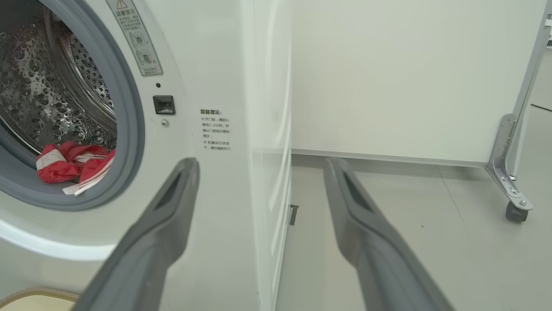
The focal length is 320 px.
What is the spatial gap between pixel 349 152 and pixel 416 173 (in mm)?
238

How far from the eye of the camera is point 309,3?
0.834 metres

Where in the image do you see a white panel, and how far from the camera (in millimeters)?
[386, 35], 849 millimeters

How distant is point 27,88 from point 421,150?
0.991 meters

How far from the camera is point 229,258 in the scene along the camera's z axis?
0.406 metres

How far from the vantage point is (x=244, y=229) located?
0.378 metres

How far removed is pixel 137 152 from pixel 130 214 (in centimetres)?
10.4

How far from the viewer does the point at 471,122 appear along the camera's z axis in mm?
929

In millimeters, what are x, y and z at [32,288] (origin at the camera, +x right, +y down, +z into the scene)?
(-408, 222, 488)

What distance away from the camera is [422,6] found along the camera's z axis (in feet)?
2.651

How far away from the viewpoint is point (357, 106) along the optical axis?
0.949 metres

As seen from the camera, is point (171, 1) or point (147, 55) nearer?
point (171, 1)

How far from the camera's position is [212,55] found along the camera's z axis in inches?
11.30

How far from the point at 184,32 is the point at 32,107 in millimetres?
438

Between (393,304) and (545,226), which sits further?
(545,226)

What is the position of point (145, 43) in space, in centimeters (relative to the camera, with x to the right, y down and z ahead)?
(-12.9, -11.0, 30.4)

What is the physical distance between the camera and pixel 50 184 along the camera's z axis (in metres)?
0.452

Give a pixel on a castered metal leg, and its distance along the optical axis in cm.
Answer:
[507, 164], 97.4 cm

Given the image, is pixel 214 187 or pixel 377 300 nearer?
pixel 377 300
